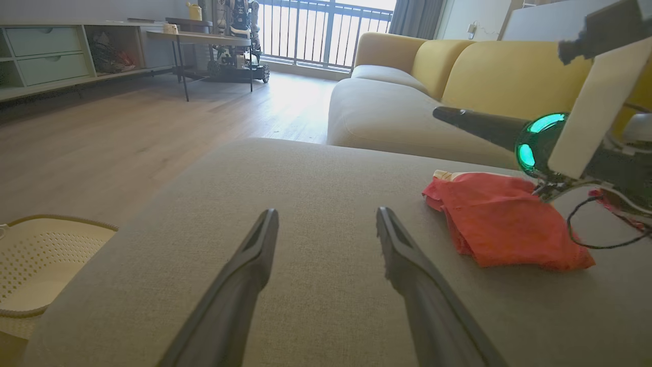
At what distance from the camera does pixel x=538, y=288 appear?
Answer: 0.26 m
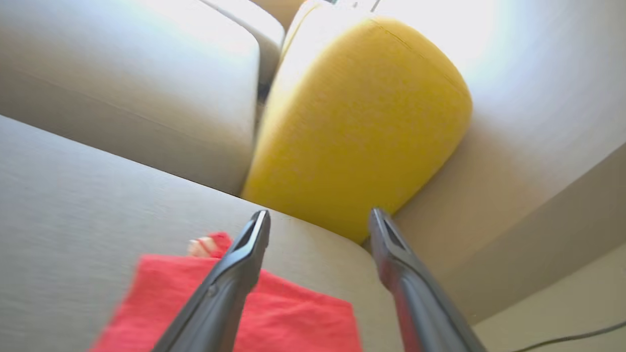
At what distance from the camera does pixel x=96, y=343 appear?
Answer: 0.17 m
